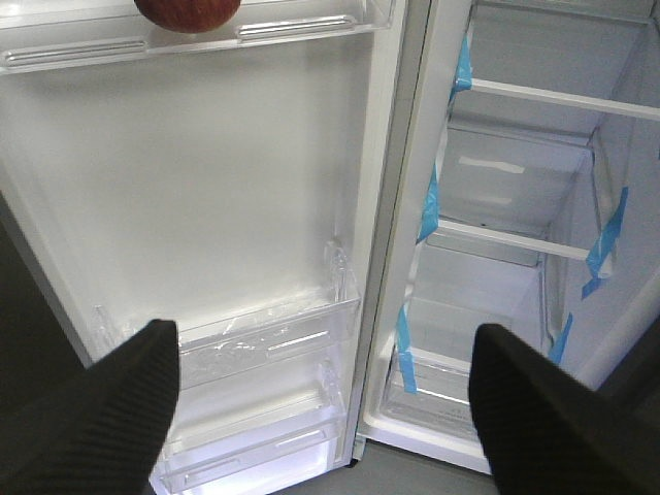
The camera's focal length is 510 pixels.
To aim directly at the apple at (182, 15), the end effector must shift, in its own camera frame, up.
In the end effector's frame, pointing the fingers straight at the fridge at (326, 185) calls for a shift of 1 millimeter to the right and 78 millimeters down.
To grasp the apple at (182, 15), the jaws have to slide left.
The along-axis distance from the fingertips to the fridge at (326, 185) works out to 418 millimeters.
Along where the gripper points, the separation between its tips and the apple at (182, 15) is 221 millimeters.
